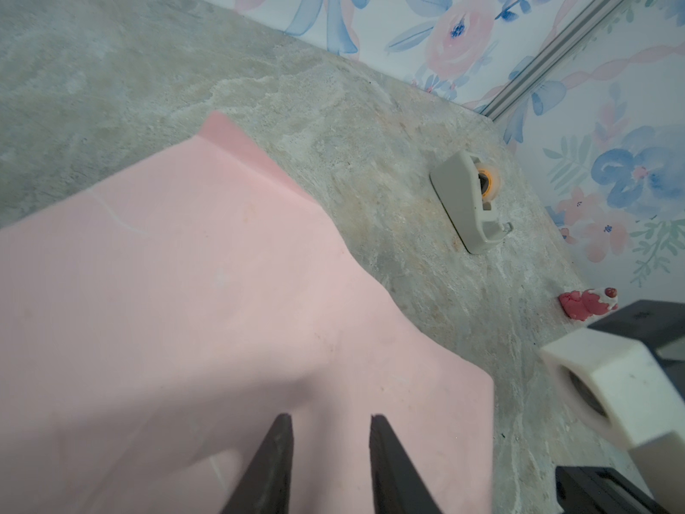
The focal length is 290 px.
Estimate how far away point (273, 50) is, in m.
0.329
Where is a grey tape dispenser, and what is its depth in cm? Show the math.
Location: (467, 201)
Opposite edges: (452, 156), (497, 243)
Apparent size = √((497 - 452)² + (243 - 156)²) = 98 px
Actual size ≈ 11.7 cm
Depth = focal length × actual size / apparent size = 290 × 11.7 / 98 = 34.6 cm
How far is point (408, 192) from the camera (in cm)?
35.1
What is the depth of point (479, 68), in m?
0.581
